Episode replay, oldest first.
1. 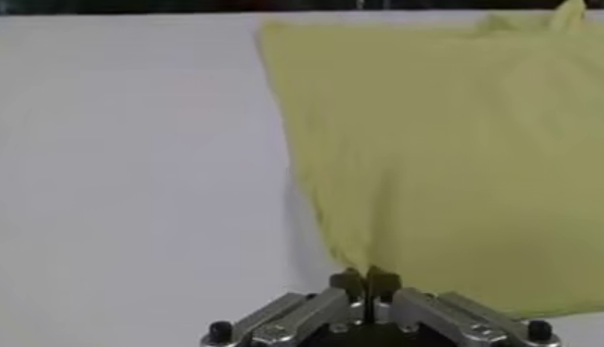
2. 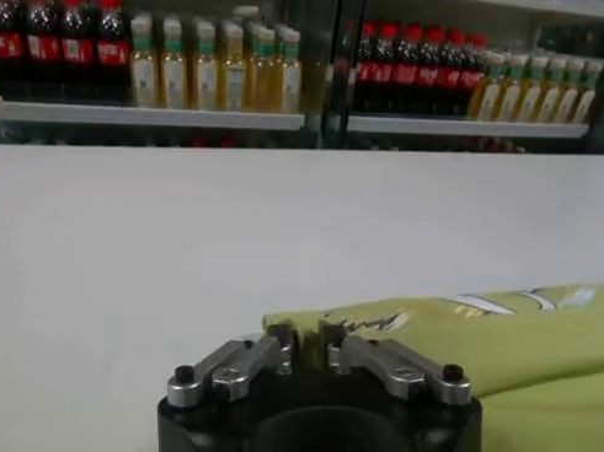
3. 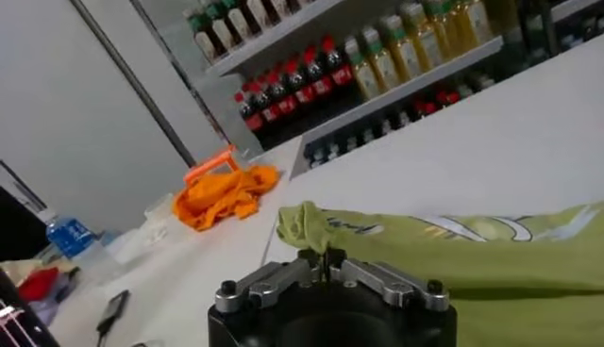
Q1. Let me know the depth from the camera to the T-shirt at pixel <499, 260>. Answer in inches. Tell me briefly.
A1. It's about 9 inches away.

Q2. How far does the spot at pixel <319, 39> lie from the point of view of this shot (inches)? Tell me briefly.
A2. About 50 inches from the camera.

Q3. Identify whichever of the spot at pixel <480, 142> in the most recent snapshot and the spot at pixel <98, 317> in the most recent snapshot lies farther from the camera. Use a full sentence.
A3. The more distant is the spot at pixel <98, 317> in the most recent snapshot.

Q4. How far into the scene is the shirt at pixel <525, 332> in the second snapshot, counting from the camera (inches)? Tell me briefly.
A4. Roughly 10 inches from the viewpoint.

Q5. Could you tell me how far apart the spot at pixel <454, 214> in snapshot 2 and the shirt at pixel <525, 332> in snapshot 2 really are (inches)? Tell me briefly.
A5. That's roughly 8 inches.

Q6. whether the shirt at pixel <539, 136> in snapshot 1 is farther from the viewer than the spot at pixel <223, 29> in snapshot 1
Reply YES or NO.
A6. NO.

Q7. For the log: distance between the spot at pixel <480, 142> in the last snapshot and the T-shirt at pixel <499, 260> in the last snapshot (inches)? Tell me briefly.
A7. It comes to 9 inches.

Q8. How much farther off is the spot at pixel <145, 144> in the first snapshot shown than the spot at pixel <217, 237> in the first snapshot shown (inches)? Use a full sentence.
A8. The spot at pixel <145, 144> in the first snapshot shown sits 3 inches further back.

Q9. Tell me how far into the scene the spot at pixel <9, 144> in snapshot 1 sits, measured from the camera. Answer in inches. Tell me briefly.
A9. The depth is 14 inches.

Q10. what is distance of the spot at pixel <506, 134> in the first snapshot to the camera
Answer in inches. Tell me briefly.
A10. The depth is 14 inches.

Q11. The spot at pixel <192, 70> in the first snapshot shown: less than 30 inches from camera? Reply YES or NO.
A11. YES.

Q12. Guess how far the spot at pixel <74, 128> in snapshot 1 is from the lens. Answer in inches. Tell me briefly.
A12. 14 inches or so.

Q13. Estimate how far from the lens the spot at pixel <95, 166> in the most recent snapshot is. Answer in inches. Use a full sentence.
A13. The camera is 79 inches from the spot at pixel <95, 166> in the most recent snapshot.

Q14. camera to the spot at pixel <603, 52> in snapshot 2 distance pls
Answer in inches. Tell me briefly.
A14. Somewhere near 54 inches.

